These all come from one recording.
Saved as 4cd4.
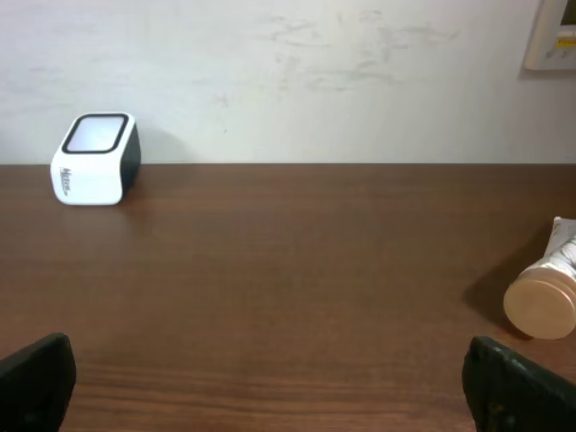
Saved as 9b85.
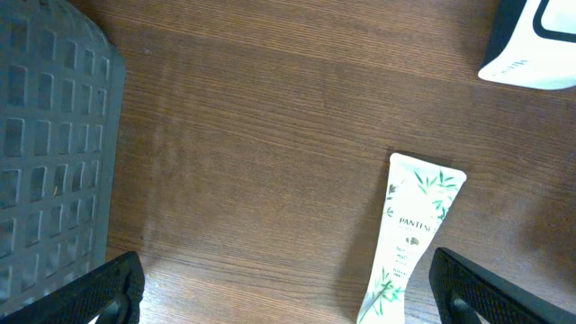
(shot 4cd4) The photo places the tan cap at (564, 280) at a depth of 11.3 in.
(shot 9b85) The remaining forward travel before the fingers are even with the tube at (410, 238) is 6.2 in.
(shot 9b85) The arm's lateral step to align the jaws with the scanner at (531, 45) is 8.1 in right.
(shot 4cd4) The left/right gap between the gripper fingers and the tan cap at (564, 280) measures 8.5 in right.
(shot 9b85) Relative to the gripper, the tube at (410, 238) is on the right.
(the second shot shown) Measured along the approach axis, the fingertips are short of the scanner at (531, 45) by 7.7 in.
